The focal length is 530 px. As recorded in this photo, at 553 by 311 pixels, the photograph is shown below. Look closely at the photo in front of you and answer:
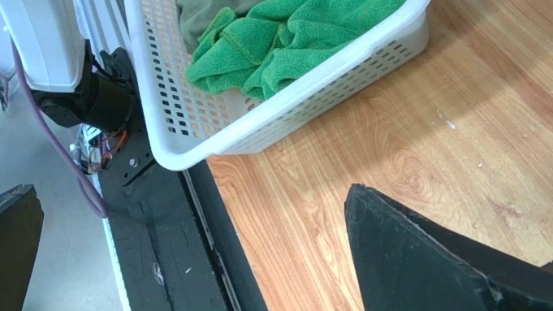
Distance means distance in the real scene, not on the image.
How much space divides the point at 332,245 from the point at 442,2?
22.0 cm

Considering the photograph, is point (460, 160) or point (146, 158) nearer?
point (460, 160)

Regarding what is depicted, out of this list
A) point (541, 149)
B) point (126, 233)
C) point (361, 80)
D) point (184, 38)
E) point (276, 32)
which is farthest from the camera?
point (126, 233)

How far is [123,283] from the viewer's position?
0.573 m

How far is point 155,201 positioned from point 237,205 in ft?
0.380

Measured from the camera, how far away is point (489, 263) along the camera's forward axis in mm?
95

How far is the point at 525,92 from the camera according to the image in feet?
1.302

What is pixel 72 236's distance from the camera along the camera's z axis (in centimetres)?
65.4

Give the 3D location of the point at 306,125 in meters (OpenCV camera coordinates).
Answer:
(0.026, -0.028, 0.495)

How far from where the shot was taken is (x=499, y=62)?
0.412m

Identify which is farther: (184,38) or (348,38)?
(184,38)

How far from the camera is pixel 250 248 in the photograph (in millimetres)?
494

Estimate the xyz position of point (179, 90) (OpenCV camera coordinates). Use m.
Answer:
(-0.096, -0.063, 0.501)

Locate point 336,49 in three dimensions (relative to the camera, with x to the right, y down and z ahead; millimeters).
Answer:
(43, -79, 397)

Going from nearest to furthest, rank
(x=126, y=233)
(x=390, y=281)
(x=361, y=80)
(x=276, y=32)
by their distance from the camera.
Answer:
(x=390, y=281) → (x=361, y=80) → (x=276, y=32) → (x=126, y=233)

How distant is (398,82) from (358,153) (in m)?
0.068

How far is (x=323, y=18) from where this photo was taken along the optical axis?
1.464ft

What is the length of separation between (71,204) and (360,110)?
419 mm

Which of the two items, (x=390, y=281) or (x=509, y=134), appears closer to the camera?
(x=390, y=281)

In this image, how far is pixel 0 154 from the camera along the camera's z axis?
836 mm

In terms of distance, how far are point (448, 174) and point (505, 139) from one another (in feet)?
0.148

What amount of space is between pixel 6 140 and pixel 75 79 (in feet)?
1.379

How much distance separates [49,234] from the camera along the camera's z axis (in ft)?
2.252
